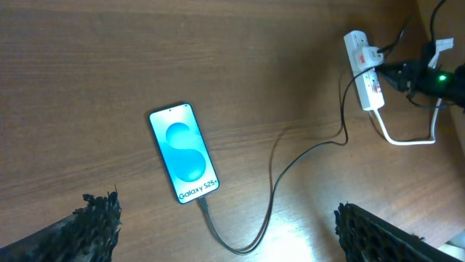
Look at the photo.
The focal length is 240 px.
[request] Is a leftward sweep from the image centre the one that risks meeting the white adapter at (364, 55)?
[reply] no
[request] If this photo is mirrored horizontally, which side of the white adapter will the phone be on, right or left?
[reply] right
